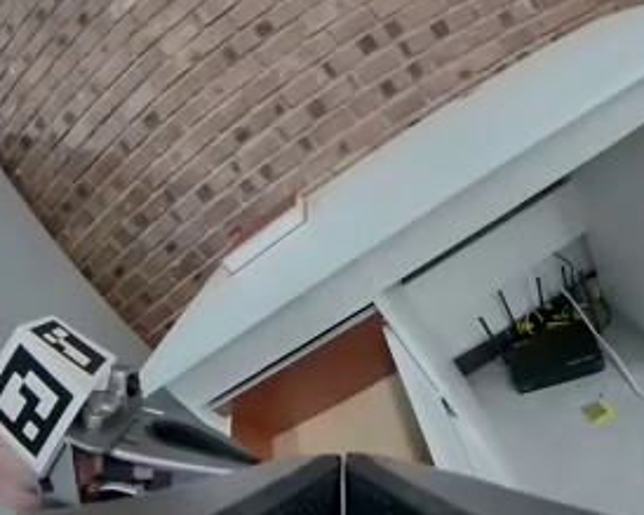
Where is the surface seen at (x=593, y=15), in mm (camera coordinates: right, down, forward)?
(754, -712, 750)

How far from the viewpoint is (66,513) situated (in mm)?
53

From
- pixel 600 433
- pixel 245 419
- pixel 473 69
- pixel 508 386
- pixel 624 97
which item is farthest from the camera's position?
pixel 508 386

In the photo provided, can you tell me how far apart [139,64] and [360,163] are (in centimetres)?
63.4

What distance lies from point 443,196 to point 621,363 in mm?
829

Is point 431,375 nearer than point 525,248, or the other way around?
point 431,375

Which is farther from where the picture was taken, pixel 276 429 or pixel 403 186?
pixel 276 429

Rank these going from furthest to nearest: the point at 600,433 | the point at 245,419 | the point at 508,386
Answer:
the point at 508,386
the point at 600,433
the point at 245,419

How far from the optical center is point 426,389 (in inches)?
16.27

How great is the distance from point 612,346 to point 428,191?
0.861 m

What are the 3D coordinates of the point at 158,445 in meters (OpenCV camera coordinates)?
(-0.111, 0.124, 0.209)

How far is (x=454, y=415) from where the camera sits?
0.485 m

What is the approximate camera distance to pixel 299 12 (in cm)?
79.5

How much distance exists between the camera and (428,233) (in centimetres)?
39.8

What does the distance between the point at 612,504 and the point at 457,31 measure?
1.144 metres

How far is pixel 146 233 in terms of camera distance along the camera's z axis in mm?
975

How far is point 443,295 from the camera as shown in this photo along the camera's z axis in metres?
0.890

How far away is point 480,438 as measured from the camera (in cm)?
51.3

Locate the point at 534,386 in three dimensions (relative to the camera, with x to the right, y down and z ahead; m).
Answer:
(0.579, 0.349, 0.832)

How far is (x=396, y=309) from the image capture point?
0.459 m

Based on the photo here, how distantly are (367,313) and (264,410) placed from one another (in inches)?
9.40

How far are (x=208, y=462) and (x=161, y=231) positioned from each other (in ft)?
2.877

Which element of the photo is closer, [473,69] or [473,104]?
[473,104]
